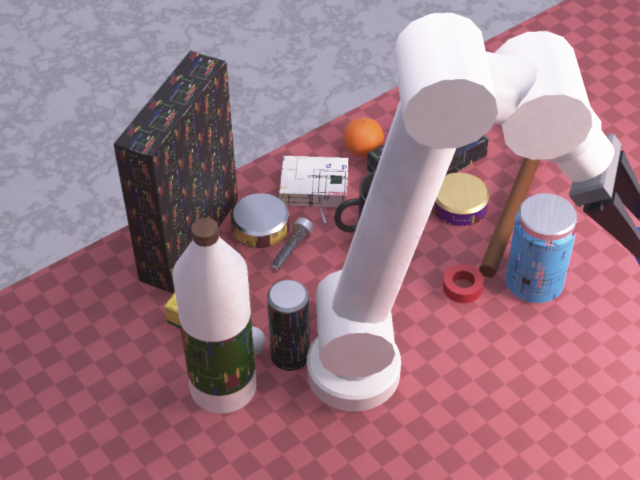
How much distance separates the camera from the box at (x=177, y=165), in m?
1.56
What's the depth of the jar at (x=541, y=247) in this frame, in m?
1.58
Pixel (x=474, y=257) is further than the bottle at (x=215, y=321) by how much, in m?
0.32
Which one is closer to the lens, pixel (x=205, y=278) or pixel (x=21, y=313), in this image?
pixel (x=205, y=278)
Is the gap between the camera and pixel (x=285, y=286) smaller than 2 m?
yes
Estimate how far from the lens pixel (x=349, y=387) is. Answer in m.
1.53
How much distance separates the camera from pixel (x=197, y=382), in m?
1.51
